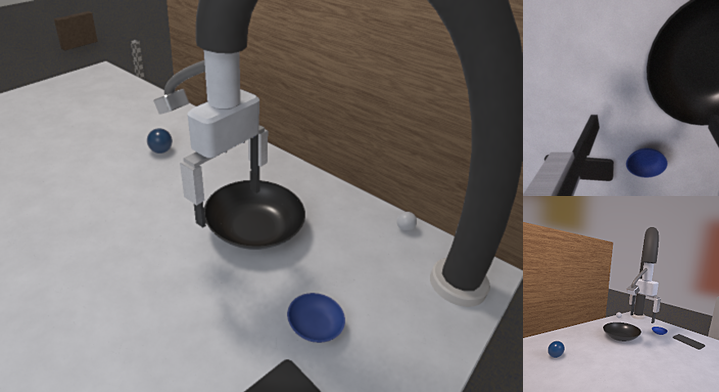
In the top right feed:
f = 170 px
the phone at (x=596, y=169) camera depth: 0.366 m.
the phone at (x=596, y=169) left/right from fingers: Left 0.115 m.
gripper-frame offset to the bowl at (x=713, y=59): Right 0.094 m; up 0.031 m; forward 0.111 m.
